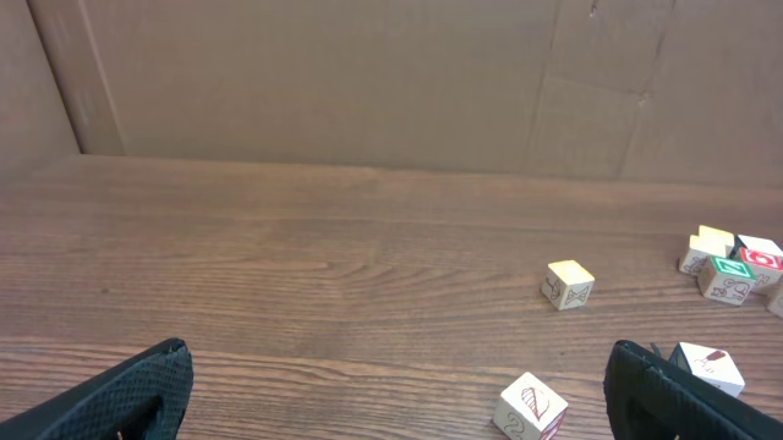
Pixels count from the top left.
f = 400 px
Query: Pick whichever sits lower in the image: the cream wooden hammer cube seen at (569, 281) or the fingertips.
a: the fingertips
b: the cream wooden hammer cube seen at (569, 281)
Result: a
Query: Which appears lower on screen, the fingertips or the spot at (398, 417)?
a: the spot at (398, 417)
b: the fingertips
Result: a
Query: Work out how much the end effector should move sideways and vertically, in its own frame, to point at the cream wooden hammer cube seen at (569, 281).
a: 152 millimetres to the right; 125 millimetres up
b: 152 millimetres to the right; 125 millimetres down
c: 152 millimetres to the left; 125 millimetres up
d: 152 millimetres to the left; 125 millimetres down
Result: b
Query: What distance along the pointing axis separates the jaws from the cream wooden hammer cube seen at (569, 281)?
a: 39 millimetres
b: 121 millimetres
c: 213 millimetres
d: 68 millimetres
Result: c
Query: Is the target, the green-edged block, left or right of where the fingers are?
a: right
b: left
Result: a
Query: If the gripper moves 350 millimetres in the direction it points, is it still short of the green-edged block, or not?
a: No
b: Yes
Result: a
